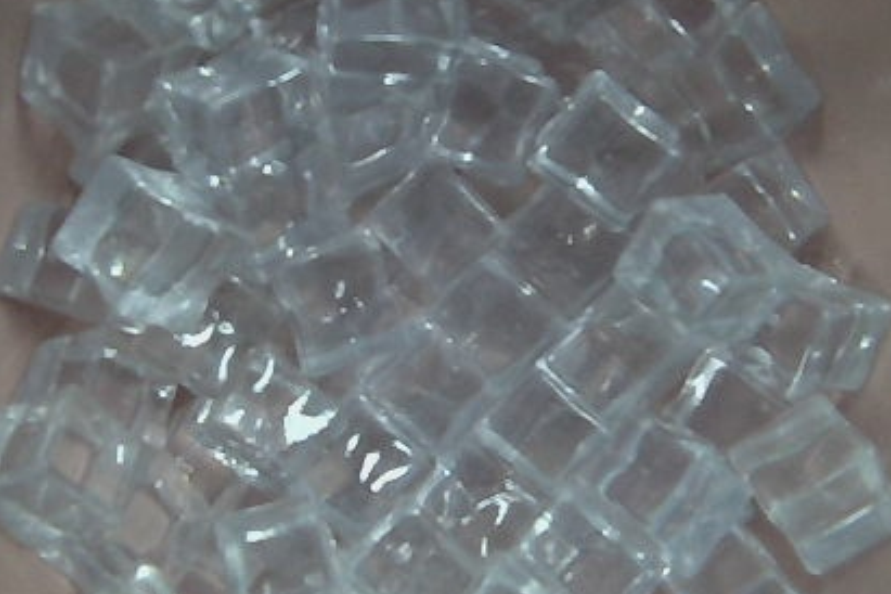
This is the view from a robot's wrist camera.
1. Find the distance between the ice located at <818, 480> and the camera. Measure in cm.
19.1cm
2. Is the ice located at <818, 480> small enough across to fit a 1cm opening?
No
